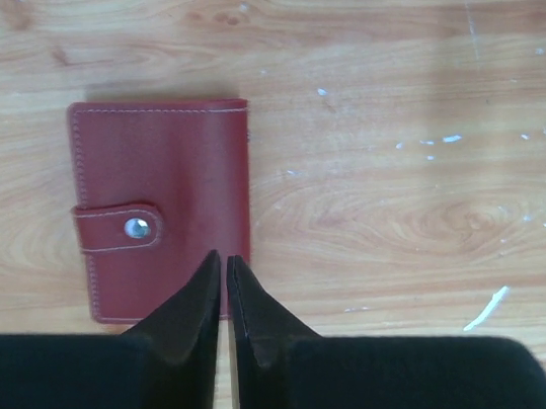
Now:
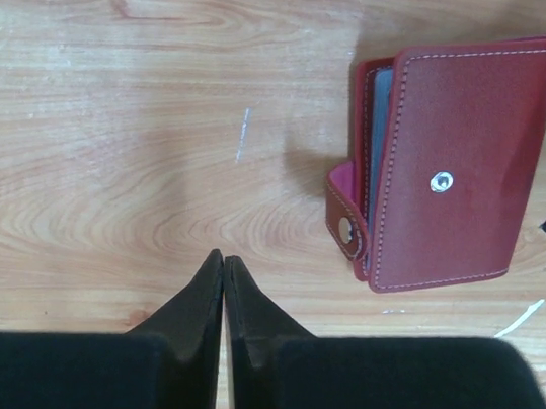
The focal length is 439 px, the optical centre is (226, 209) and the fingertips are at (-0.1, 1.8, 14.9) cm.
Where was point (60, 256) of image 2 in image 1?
[36, 277]
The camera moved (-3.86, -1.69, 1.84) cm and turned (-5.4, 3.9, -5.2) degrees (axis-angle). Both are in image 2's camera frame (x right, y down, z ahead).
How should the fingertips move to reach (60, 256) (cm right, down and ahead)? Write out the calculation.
Match in image 1: (36, 277)
Lens distortion: small
With the camera's turn undone = (36, 277) rotated by (5.4, -3.9, 5.2) degrees = (-3, 217)
Disparity in x = -3 - 60 = -63 px
Pixels from centre = -3 - 226 = -229 px
Depth = (focal length * move right - pixels from centre * move ahead) / disparity = (439 * (-3.86) - (-229) * 1.84) / (-63) = (-1694.54 - (-421.36)) / (-63) = -1273.18 / (-63) = 20.2 cm
Right of the camera = (x - centre x) * depth / focal length = (60 - 226) * 20.2 / 439 = -7.6 cm
Down from the camera = (y - centre y) * depth / focal length = (256 - 209) * 20.2 / 439 = 2.2 cm
Offset = (right, down, depth) - fingertips = (-7.6, 2.2, 20.2) - (-0.1, 1.8, 14.9) = (-7.5, 0.4, 5.3) cm
Would the fingertips close on that exact spot? no
